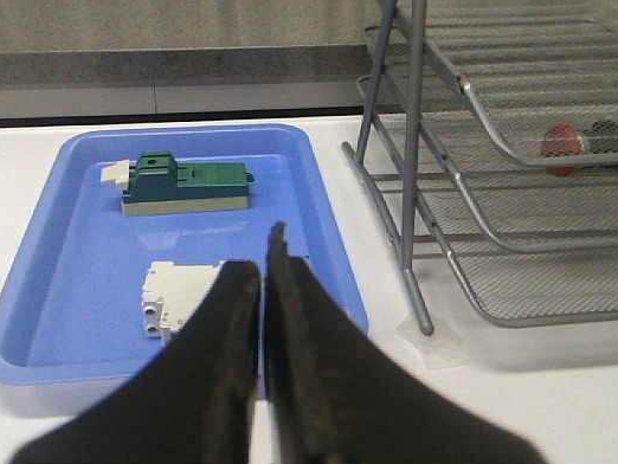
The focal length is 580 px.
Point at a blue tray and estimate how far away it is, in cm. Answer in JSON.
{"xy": [65, 323], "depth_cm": 43.7}
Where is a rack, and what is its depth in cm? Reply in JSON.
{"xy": [510, 69], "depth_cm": 46.9}
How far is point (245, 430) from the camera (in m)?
0.088
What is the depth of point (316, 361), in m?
0.077
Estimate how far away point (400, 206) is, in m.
0.551
